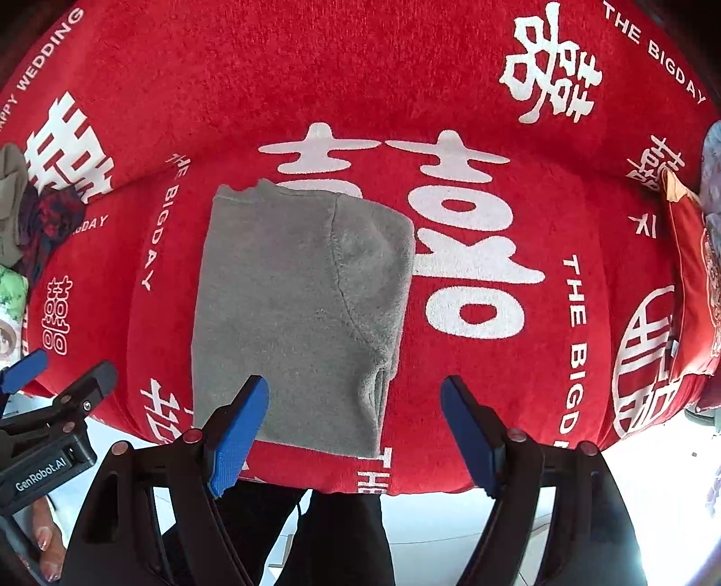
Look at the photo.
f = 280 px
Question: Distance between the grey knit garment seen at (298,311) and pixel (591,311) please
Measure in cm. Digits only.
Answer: 38.0

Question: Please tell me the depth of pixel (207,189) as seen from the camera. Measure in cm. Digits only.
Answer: 35.9

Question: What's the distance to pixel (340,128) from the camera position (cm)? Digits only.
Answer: 34.7

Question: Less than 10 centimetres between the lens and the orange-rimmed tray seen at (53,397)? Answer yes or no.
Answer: Not visible

